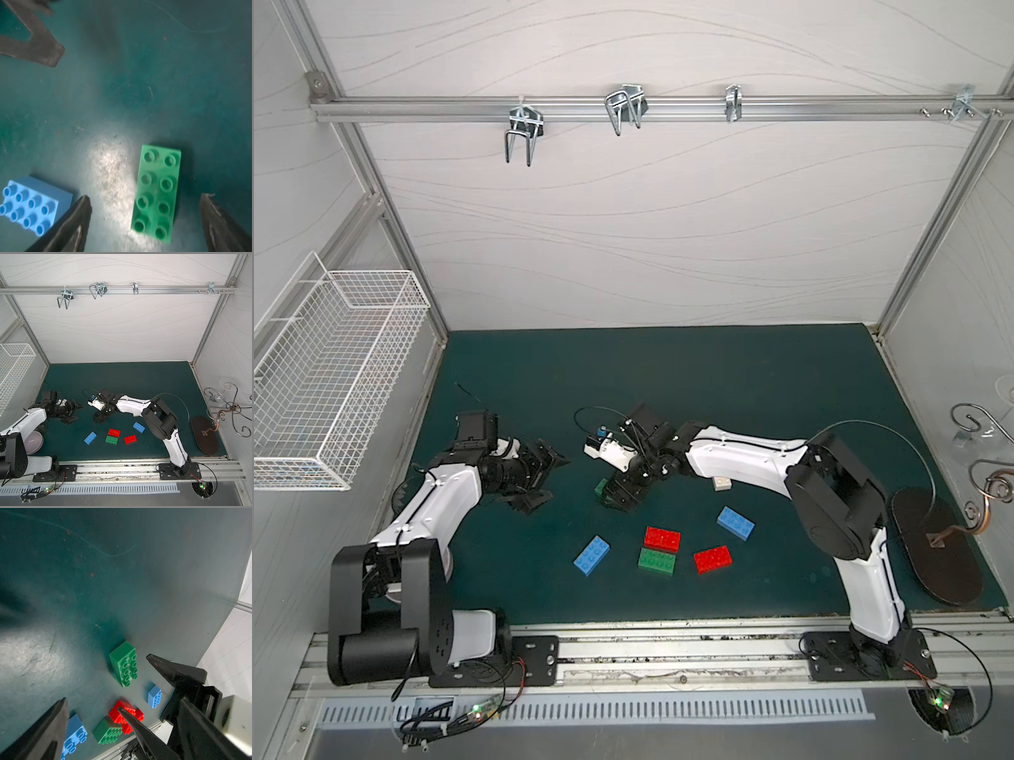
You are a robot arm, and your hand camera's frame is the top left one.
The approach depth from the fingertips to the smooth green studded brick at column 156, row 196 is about 0.015 m.
